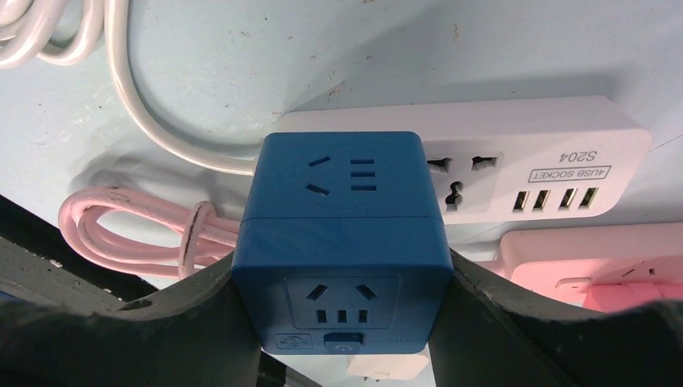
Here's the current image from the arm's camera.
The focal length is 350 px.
Q1. Does the white plastic power strip located at (523, 161) lie left or right of the jaws?
A1. right

Q2. you're the gripper. is the blue plastic cube socket located at (342, 242) less than 8.1 cm from your fingertips?
A2. yes

Q3. How far is it, along the gripper's heading, from the fingertips to the white plastic power strip located at (523, 161) in centimetres?
A3. 1.7

